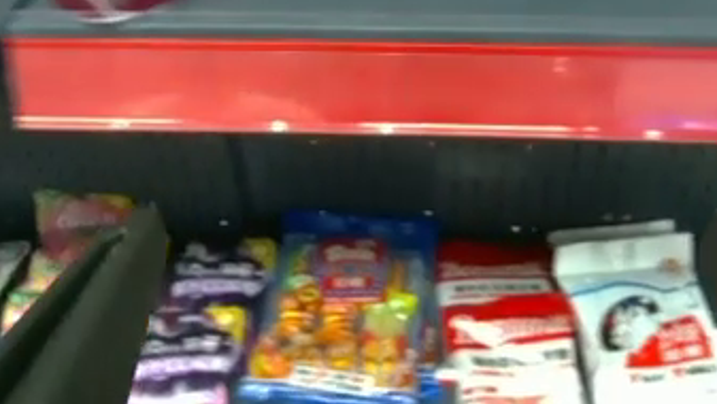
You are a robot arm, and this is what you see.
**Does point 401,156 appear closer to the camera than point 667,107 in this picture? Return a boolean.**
false

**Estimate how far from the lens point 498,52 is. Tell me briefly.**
Point 498,52 sits about 306 mm away.

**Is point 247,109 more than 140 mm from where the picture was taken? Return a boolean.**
true

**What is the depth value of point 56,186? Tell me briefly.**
Approximately 791 mm.

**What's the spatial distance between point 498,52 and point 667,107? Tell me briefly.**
About 78 mm.

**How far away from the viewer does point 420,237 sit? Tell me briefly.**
I'd estimate 738 mm.

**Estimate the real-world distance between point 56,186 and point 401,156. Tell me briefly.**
It's about 388 mm.

